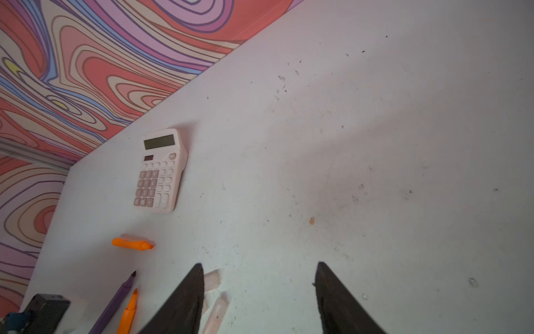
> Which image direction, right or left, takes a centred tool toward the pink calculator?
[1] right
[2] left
[2]
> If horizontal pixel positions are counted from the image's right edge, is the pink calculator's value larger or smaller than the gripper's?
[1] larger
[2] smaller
[1]
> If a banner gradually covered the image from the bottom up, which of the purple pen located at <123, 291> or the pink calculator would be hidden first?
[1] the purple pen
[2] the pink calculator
[1]
